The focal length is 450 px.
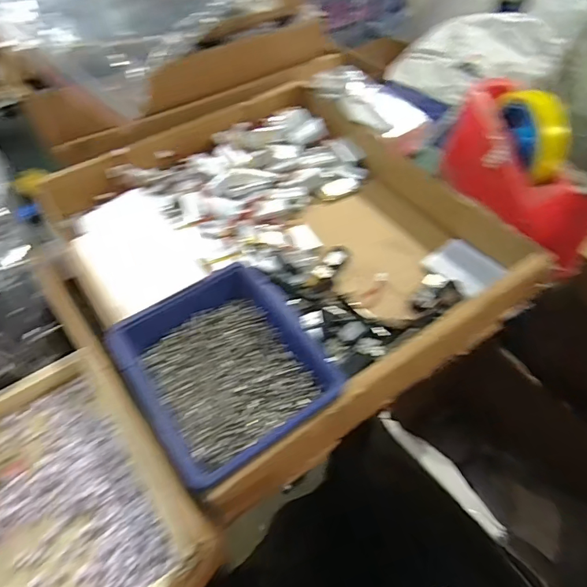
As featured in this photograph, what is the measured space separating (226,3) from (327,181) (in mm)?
216

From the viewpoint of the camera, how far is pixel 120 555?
0.290 meters

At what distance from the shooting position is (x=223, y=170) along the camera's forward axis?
19.92 inches

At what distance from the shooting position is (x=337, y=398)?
312mm

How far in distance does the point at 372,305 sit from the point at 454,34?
1.105m

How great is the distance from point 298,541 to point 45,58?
2.145 feet

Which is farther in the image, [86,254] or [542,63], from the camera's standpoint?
[542,63]

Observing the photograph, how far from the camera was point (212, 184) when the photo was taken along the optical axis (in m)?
0.498

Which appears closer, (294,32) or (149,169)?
(149,169)

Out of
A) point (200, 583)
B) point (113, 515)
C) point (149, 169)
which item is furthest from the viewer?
point (149, 169)

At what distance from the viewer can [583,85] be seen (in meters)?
1.119

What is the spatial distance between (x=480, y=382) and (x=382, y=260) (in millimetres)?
559

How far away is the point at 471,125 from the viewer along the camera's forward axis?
1.531 ft

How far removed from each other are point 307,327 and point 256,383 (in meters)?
0.063

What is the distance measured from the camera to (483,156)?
1.466 feet

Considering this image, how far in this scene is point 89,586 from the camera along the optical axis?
28.2cm

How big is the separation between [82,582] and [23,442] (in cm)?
11.4

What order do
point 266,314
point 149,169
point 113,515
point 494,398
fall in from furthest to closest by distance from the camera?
point 494,398 > point 149,169 > point 266,314 > point 113,515

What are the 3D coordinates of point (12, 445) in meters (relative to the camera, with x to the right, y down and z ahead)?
(-0.212, 0.115, 0.340)

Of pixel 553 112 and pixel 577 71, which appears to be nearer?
pixel 553 112

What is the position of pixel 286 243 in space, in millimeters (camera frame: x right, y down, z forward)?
(-7, -51, 457)

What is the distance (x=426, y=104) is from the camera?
1100 mm

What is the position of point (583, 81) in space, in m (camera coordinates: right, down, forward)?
(0.718, -0.525, 1.114)
